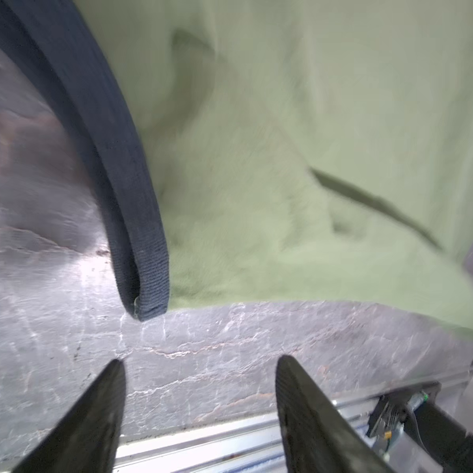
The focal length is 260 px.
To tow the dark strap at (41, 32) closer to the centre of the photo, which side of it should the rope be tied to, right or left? Right
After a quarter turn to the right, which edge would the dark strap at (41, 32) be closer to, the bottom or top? Top
